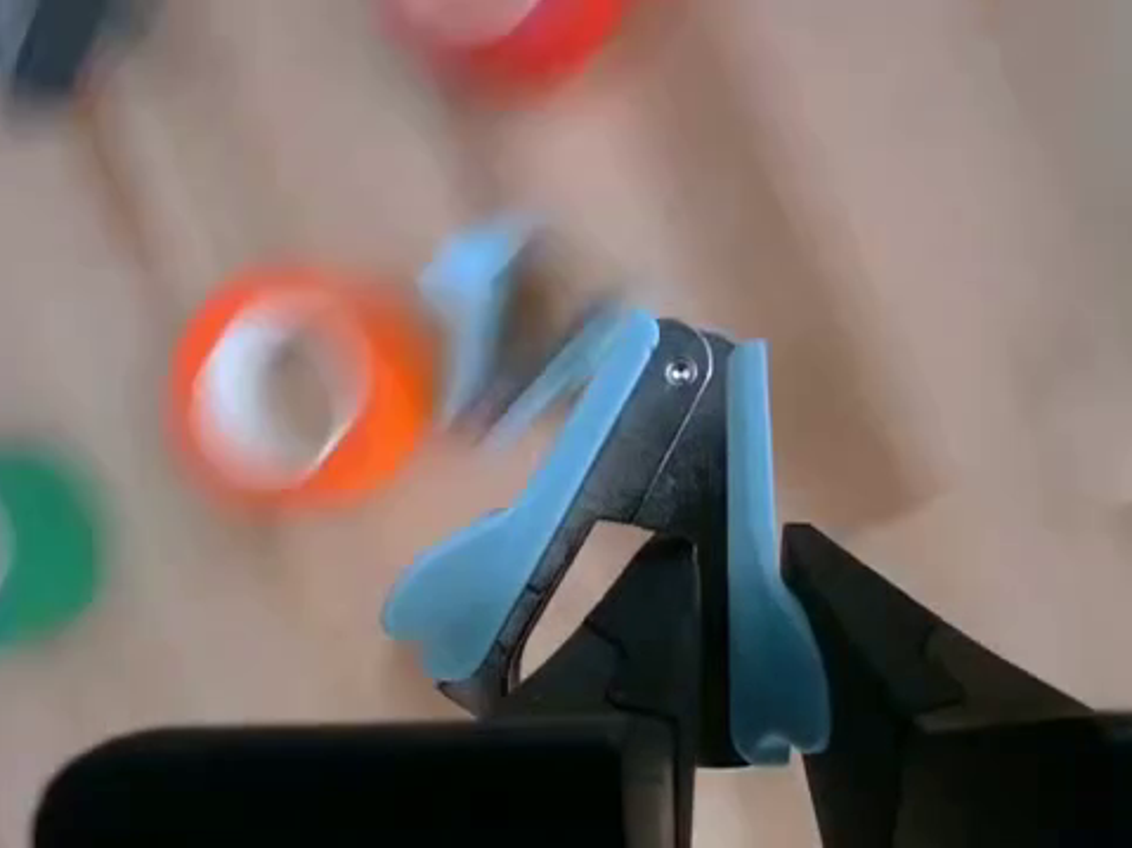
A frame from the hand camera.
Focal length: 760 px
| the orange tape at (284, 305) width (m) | 0.07 |
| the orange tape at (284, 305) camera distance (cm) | 20 |
